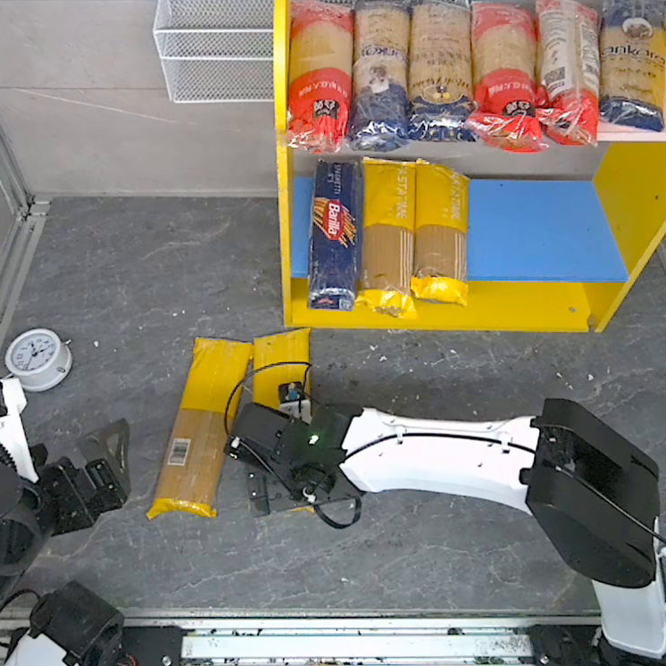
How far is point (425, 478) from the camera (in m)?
0.559
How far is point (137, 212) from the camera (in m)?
1.215
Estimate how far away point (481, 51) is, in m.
0.791
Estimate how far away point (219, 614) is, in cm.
79.8
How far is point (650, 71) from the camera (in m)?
0.754
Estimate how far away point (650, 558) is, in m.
0.479
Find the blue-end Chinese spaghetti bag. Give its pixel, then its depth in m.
(442, 109), 0.704 m
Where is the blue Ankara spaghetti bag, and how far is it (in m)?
(634, 26), 0.820 m
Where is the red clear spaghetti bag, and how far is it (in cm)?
(320, 39), 79.4 cm
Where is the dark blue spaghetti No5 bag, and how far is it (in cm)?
(337, 211), 95.9 cm
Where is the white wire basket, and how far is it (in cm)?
(215, 46), 90.7 cm
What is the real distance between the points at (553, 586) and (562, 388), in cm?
28.6
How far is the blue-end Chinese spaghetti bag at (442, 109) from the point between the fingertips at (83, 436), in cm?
50.2
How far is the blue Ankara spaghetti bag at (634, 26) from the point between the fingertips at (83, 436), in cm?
80.7
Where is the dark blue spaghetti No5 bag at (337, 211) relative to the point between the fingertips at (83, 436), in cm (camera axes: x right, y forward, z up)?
26.7, 31.9, 24.2
